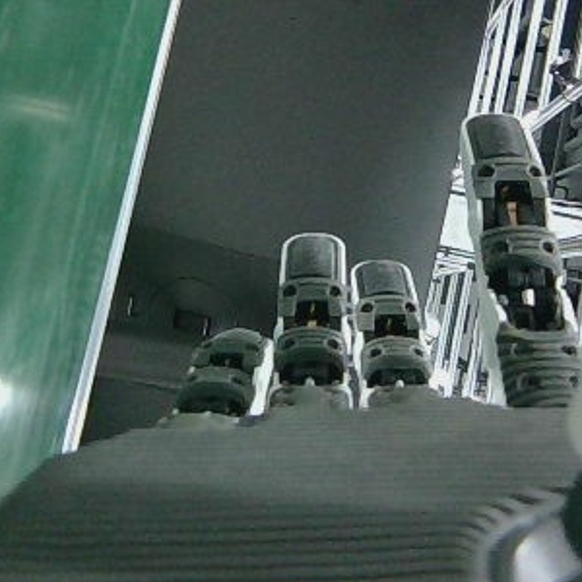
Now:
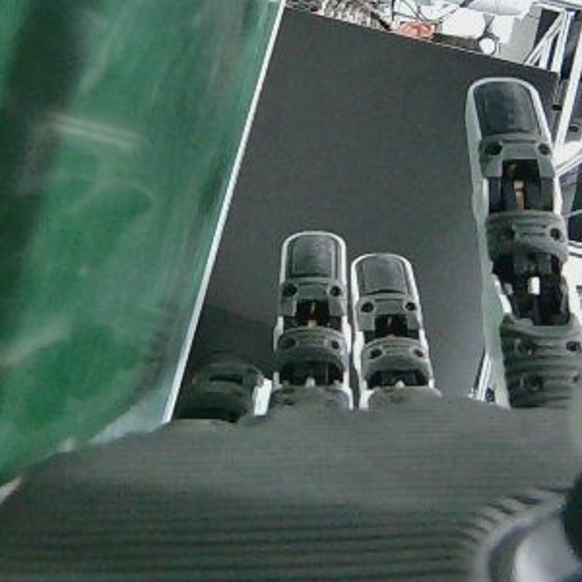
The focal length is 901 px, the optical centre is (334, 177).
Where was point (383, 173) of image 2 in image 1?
[331, 91]
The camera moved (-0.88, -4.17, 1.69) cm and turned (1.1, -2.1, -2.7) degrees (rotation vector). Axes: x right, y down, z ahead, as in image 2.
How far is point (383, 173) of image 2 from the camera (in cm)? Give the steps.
In image 1: (331, 91)
Lens distortion: small
Corrected for the turn = (331, 91) rotated by (-1.1, 2.1, 2.7) degrees = (368, 109)
Disparity in y = 109 - 173 = -64 px
Pixels from centre = 109 - 177 = -68 px
Depth = (focal length * move down - pixels from centre * move ahead) / disparity = (901 * (-4.17) - (-68) * 1.69) / (-64) = (-3757.17 - (-114.92)) / (-64) = -3642.25 / (-64) = 56.9 cm
